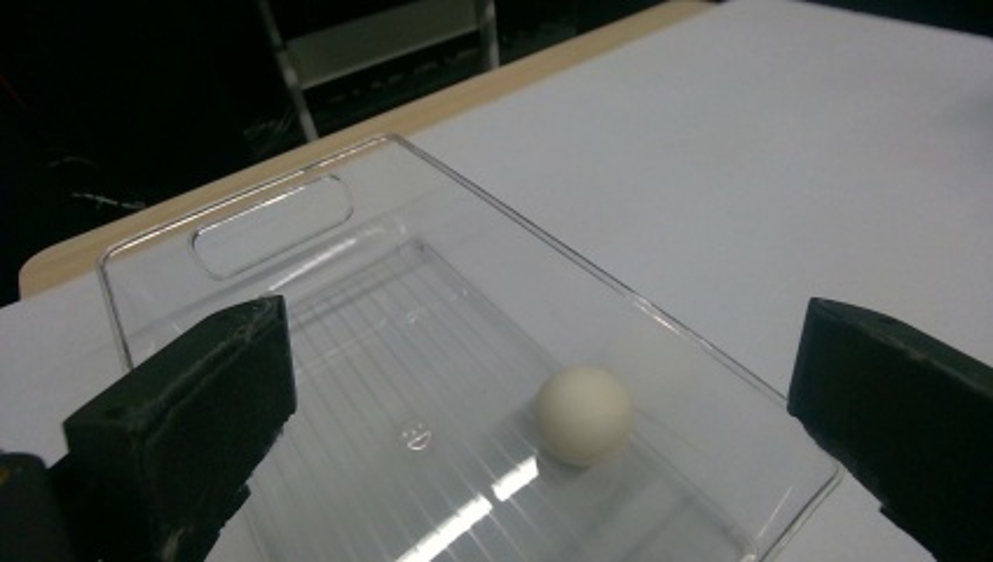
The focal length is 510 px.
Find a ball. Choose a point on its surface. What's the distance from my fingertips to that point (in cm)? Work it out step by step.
Where the fingertips would meet: pixel (539, 314), depth: about 11.4 cm
Ball: pixel (586, 415), depth: about 19.8 cm
Forward = object depth - fingertip depth = 19.8 - 11.4 = 8.4 cm
Right of the fingertips: about 2.5 cm
Down from the fingertips: about 4.5 cm
Total distance = sqrt(forward^2 + right^2 + down^2) = sqrt(8.4^2 + 2.5^2 + 4.5^2) = 9.9 cm
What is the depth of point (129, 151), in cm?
130.2
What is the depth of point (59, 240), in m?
1.08
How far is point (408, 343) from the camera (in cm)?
28.0
